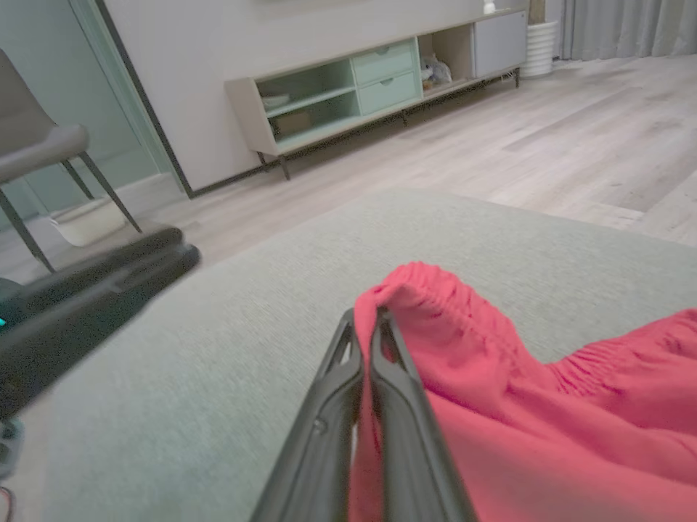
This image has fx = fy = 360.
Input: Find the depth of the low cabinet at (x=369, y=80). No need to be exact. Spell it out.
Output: One hundred ninety-nine centimetres
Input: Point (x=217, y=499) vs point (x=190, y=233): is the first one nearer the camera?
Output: Yes
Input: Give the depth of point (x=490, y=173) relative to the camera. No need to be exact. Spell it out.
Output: One hundred forty-one centimetres
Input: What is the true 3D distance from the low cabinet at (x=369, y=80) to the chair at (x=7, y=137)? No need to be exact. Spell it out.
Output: One hundred sixty-one centimetres
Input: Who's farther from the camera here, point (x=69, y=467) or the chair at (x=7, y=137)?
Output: The chair at (x=7, y=137)
